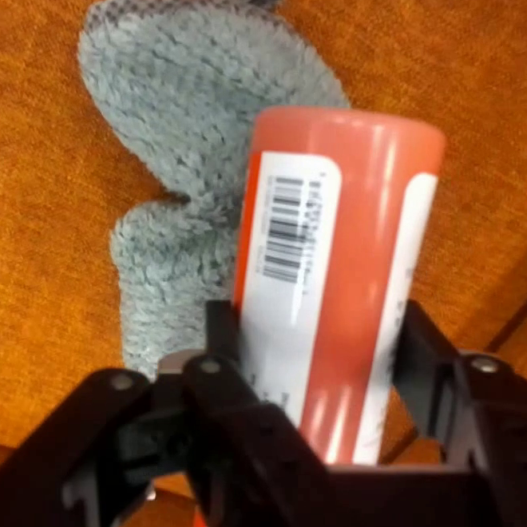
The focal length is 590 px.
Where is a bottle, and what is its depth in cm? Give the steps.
Location: (336, 257)
Endpoints: (237, 269), (408, 296)
Apparent span = sqrt((408 - 237)**2 + (296 - 269)**2) = 173 px
Real span ~ 4.3 cm
Distance from the camera = focal length * real span / apparent span = 590 * 4.3 / 173 = 14.7 cm
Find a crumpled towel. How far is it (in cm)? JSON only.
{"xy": [192, 97], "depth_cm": 19.8}
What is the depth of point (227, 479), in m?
0.10
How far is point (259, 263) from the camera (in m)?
0.14
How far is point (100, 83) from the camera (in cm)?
20.1
